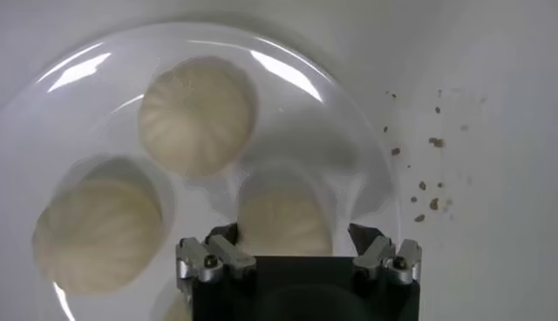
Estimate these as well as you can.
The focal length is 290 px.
[request] How far is it from point (198, 73) over to point (489, 157)? (Unit: mm) No need to be exact.
[reply] 265
[request] How far from the camera would you say point (264, 118) is? (Unit: mm) No need to be exact.
[reply] 229
[request] what's the real distance point (264, 118) to point (131, 222)
(Unit: mm) No need to be exact.
[reply] 125
[request] Is point (131, 222) more than 100mm from where the picture was taken? Answer yes or no.
[reply] Yes.
[request] distance from camera to point (489, 157)? (Unit: mm) No need to be exact.
[reply] 260
[request] Depth reading at point (198, 73)? (Unit: mm) No need to be exact.
[reply] 215
[request] Measure the straight-line distance from point (384, 163) to point (290, 183). (Unit: mm) No need to be exact.
[reply] 79
[request] Would point (384, 163) be more than 400mm from the camera in this shot? Answer yes or no.
[reply] No.
